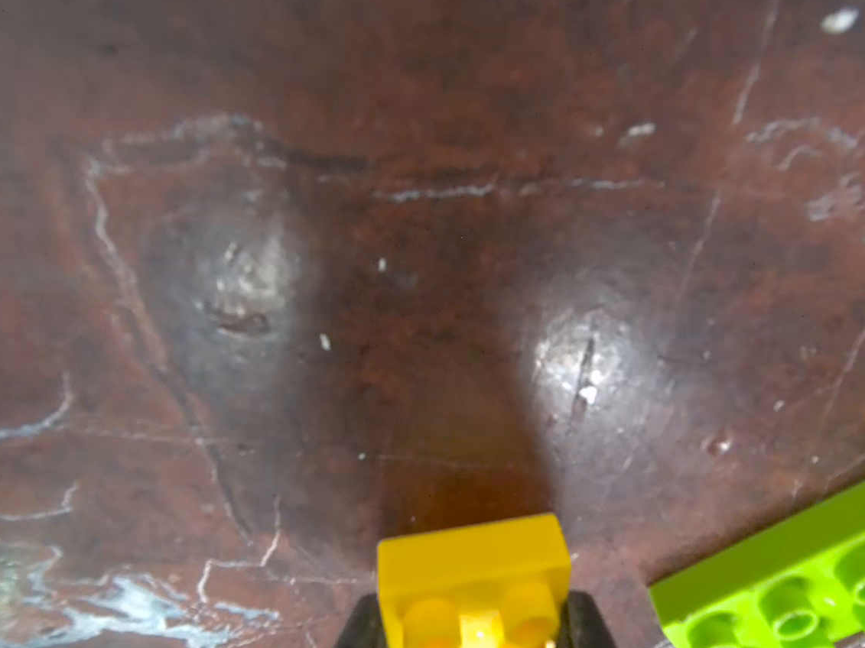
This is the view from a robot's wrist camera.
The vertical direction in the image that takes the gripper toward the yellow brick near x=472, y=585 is up.
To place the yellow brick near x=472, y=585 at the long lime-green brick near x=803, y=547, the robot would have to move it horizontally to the right in the image.
